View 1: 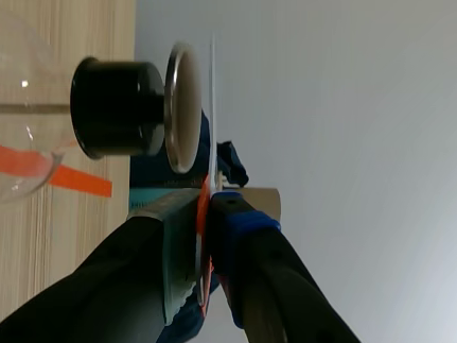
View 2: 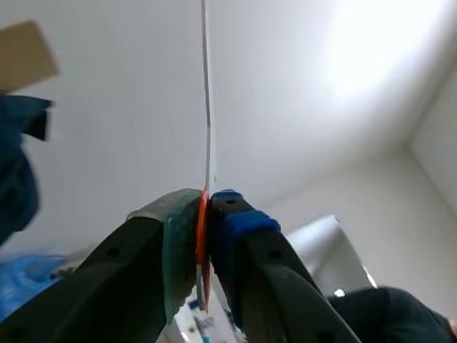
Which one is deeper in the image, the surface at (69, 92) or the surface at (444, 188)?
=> the surface at (444, 188)
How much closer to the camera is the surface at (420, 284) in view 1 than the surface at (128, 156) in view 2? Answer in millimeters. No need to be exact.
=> 231 millimeters
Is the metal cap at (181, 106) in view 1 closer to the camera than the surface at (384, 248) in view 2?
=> yep
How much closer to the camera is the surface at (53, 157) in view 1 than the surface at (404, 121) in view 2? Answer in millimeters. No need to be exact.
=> 1952 millimeters
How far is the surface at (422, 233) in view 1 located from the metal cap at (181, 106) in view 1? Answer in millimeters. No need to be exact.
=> 1261 millimeters
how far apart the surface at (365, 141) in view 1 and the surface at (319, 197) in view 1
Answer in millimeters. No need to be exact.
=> 217 millimeters
